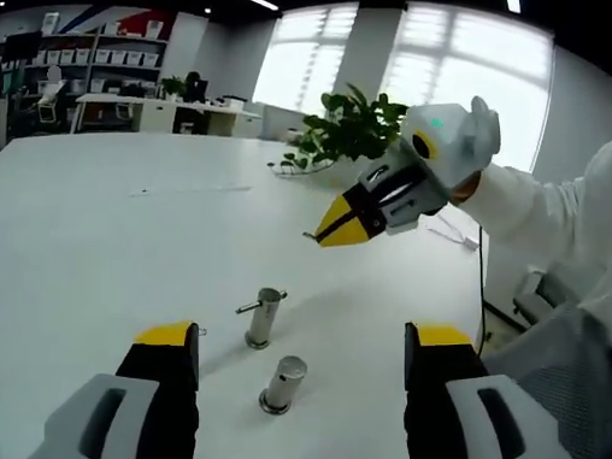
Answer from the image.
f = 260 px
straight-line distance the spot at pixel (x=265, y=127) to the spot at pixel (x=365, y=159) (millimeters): 1044
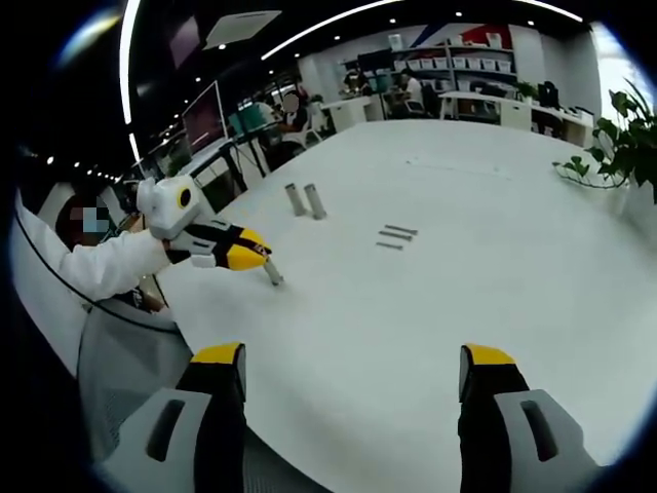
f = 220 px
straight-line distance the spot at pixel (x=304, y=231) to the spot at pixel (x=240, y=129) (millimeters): 1862
